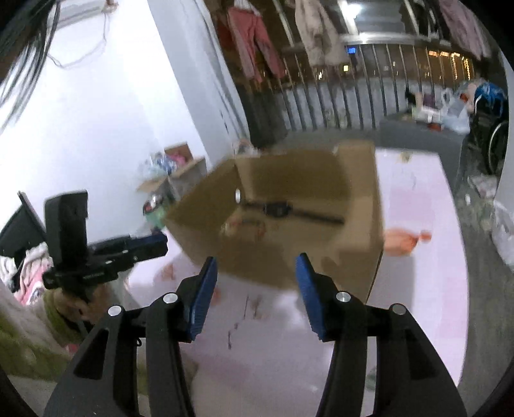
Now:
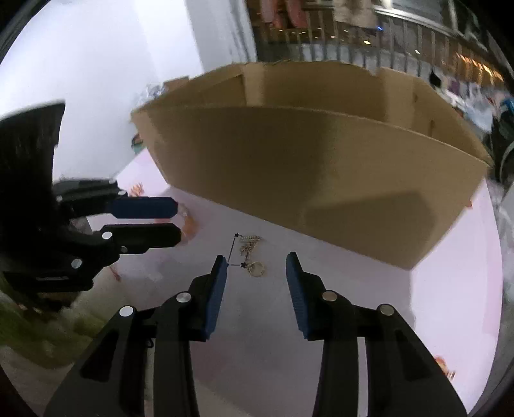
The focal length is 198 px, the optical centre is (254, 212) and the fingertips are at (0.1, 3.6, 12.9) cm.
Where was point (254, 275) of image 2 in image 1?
[262, 320]
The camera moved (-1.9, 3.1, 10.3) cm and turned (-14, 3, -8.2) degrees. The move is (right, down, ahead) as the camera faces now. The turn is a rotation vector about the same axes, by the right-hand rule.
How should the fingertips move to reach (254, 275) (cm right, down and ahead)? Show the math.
In image 1: (262, 320)
Lens distortion: too large to triangulate
Depth ~ 15.2 cm
Right of the camera ~ 0.0 cm
Down from the camera ~ 5.0 cm
Offset = (right, down, depth) - fingertips = (0.0, 5.0, 15.2) - (0.1, 3.6, 12.9) = (-0.1, 1.4, 2.3) cm
Between the fingers? no
